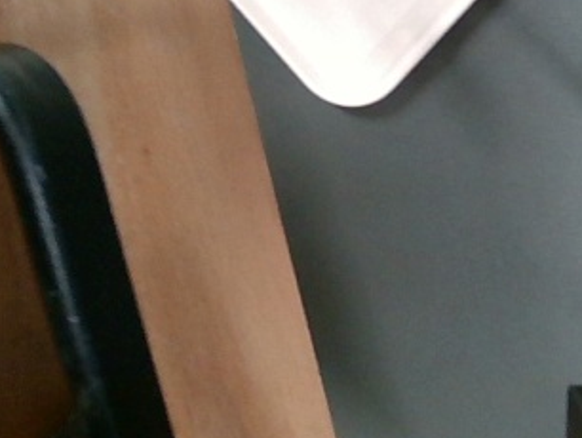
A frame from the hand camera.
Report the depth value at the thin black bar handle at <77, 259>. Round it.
approx. 0.11 m

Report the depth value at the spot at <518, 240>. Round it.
approx. 0.35 m

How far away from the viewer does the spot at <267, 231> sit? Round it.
approx. 0.21 m

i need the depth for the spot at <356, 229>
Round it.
approx. 0.40 m

